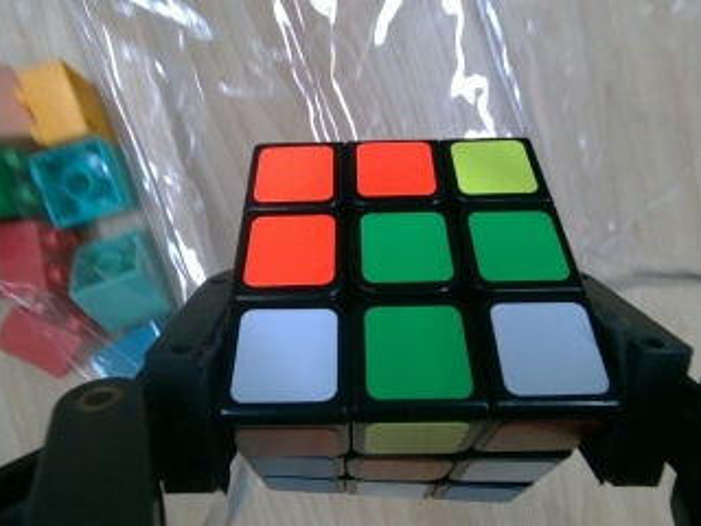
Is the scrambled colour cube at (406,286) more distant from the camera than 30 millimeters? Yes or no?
Yes

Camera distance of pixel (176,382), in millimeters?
About 67 millimeters from the camera.

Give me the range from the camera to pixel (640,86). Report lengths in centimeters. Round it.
Around 25 centimeters.

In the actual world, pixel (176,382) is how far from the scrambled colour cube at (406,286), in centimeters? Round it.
That's roughly 4 centimeters.

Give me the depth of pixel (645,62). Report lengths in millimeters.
Around 250 millimeters.

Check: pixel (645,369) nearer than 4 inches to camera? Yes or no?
Yes

